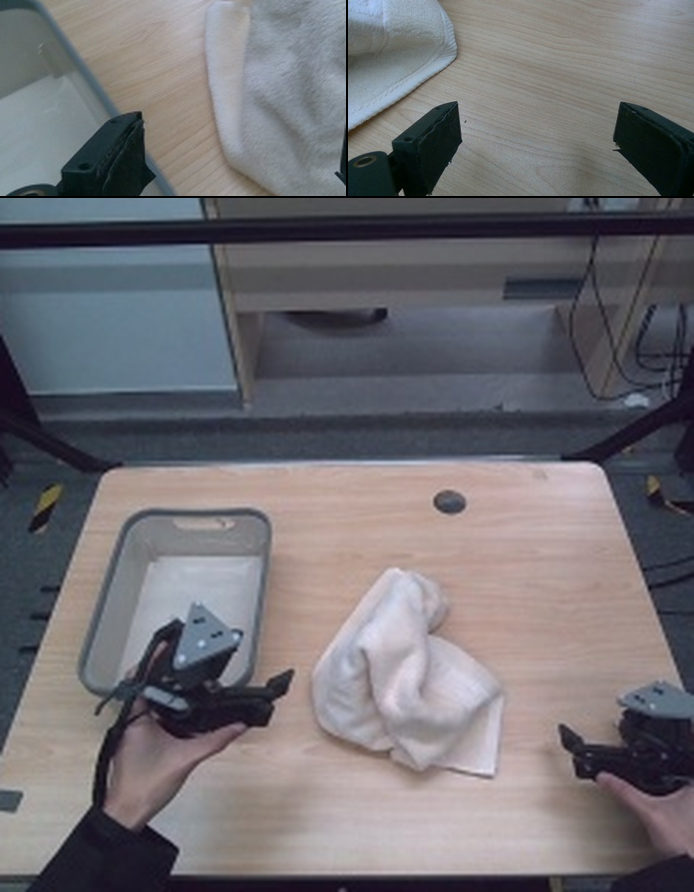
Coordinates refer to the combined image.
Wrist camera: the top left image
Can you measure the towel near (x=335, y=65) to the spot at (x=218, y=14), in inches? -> 8.5 inches or so.
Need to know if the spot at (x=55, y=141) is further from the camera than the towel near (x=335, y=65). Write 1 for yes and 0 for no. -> 1
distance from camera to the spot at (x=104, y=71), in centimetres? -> Estimated at 33.6 centimetres.
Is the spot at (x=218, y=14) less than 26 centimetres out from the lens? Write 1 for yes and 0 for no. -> 0
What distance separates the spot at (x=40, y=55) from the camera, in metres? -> About 0.312 metres from the camera.
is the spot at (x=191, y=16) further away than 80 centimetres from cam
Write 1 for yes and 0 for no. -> 0
